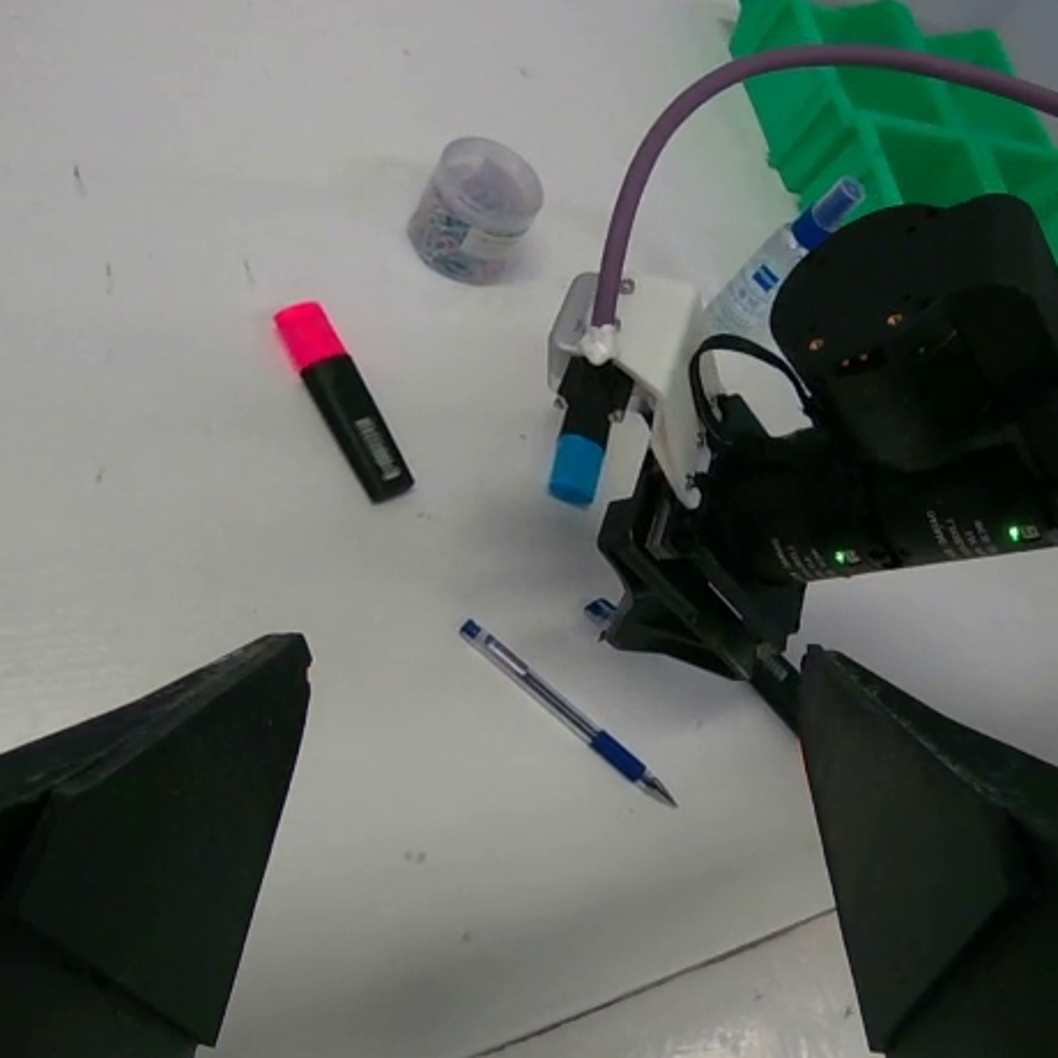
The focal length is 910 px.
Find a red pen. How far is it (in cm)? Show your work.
Location: (325, 366)
Edge pixels: (294, 306), (394, 495)
Span in pixels = √((394 − 294)² + (495 − 306)²) = 214 px
Physical span ≈ 10.6 cm
Distance = focal length × physical span / span in pixels = 910 × 10.6 / 214 = 45.1 cm
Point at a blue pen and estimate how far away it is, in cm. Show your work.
Location: (474, 633)
Edge pixels: (464, 623), (676, 807)
Span in pixels = √((676 − 464)² + (807 − 623)²) = 281 px
Physical span ≈ 13.8 cm
Distance = focal length × physical span / span in pixels = 910 × 13.8 / 281 = 44.7 cm
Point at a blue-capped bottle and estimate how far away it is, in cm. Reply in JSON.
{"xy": [739, 309], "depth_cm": 55.8}
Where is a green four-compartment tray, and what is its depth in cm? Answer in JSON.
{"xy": [918, 139], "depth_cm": 63.7}
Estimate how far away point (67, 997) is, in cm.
8.3
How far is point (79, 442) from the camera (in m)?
0.385
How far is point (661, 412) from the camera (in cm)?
29.5
